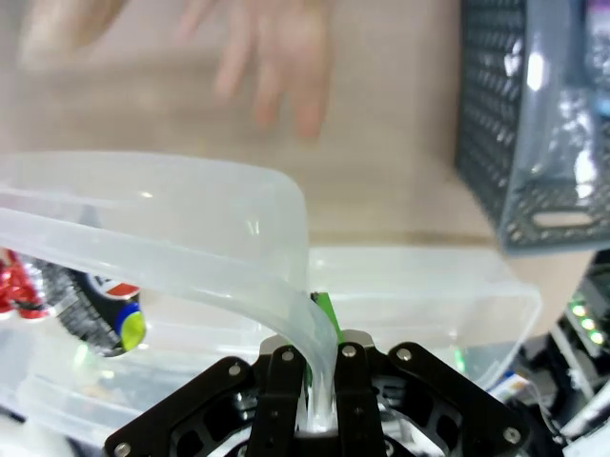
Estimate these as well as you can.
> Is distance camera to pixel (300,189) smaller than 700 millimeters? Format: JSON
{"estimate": true}
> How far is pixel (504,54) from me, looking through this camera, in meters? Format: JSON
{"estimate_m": 0.195}
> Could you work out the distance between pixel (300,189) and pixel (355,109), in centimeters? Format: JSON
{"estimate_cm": 9.7}
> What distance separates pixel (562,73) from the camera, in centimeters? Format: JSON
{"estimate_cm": 26.7}
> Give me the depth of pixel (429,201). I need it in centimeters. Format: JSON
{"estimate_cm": 35.8}
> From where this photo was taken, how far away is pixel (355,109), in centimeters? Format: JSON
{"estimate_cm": 30.4}
